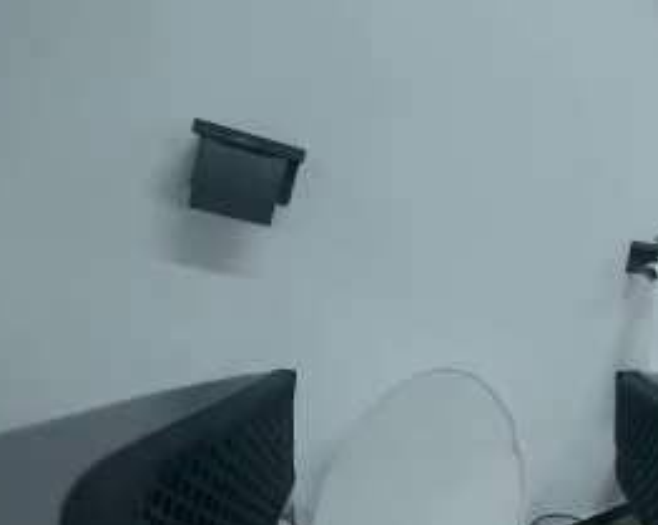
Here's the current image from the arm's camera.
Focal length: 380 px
For pixel x=367, y=101 and the point at x=418, y=496, whose distance to the camera is larger?
Pixel x=367, y=101

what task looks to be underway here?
Not clear from this frame, nothing is visibly being gripped.

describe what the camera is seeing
A dark boxy object sits against a plain pale surface, with black ridged gripper fingers and a pale rounded shape along the bottom and another dark item cut off at the right edge.

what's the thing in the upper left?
a dark boxy object with a wider top edge

